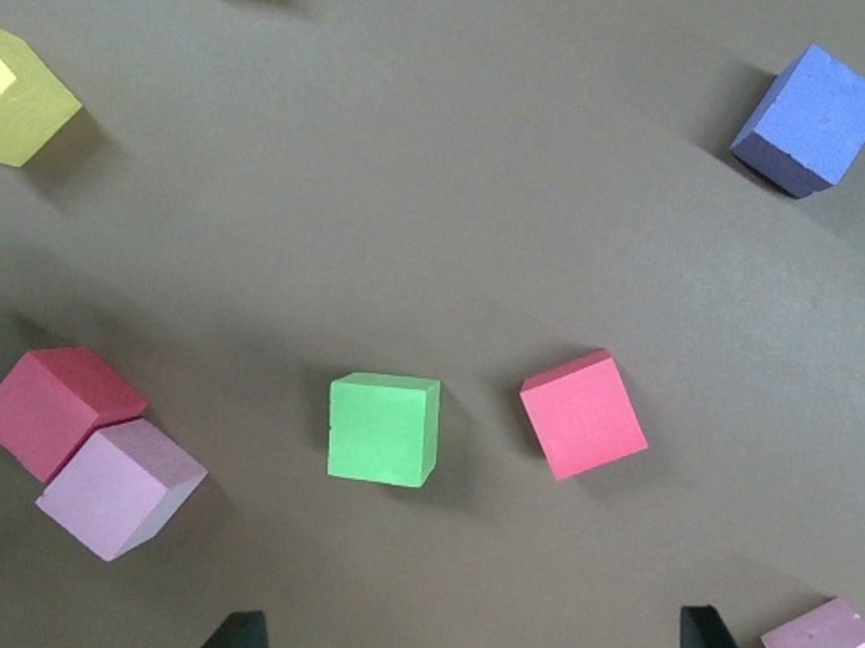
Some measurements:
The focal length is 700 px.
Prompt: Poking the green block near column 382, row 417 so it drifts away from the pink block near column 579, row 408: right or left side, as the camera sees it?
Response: right

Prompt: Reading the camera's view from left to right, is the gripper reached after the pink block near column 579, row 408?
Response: no

